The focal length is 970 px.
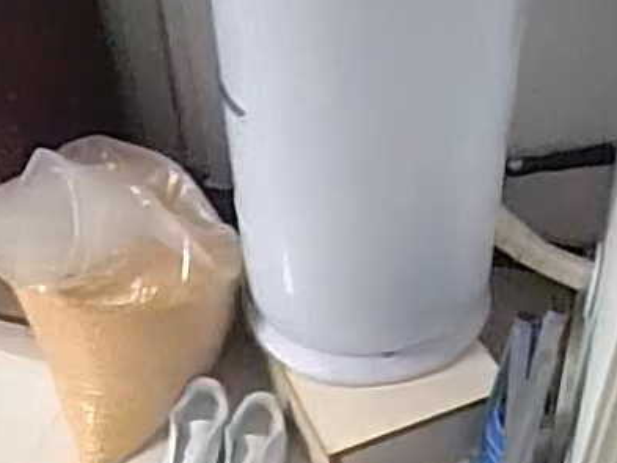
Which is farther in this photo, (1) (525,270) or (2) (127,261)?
(1) (525,270)

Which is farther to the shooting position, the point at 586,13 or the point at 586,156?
the point at 586,156

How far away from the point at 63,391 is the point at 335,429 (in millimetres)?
431

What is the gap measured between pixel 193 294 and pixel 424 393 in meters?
0.39

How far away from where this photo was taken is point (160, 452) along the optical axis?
147.8 centimetres

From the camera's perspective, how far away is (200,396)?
149.9 cm

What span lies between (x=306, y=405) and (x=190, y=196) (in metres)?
0.37

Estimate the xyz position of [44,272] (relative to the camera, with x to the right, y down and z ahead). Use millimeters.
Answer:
(-375, 59, 1365)

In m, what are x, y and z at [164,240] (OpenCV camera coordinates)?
(-0.210, 0.015, 1.406)

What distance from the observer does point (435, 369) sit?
4.765 ft

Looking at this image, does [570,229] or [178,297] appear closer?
[178,297]

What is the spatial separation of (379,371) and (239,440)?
9.47 inches

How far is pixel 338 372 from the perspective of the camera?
1.46 m

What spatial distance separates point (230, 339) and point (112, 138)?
1.161ft

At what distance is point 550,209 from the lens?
1649mm

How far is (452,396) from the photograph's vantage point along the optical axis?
1.50 m

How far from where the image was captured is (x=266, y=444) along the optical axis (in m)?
1.46

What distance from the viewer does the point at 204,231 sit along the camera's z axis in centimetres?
144.6

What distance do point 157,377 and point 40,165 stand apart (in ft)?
1.20

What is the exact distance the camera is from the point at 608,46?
1425 millimetres

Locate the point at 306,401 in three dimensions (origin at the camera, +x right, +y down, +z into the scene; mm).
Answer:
(-3, 265, 1489)
